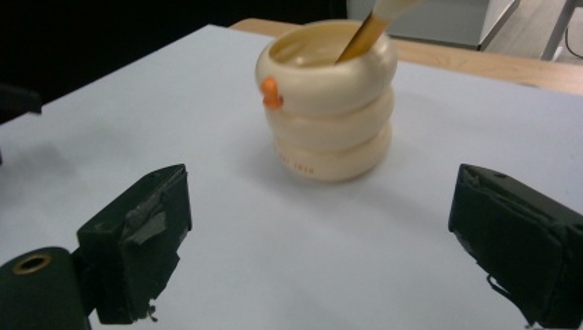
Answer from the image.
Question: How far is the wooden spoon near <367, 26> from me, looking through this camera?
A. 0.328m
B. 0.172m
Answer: B. 0.172m

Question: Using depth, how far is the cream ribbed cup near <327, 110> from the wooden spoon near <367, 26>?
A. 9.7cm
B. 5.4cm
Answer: B. 5.4cm

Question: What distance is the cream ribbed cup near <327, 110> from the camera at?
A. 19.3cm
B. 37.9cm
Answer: A. 19.3cm

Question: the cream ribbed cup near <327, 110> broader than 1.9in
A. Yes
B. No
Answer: A. Yes

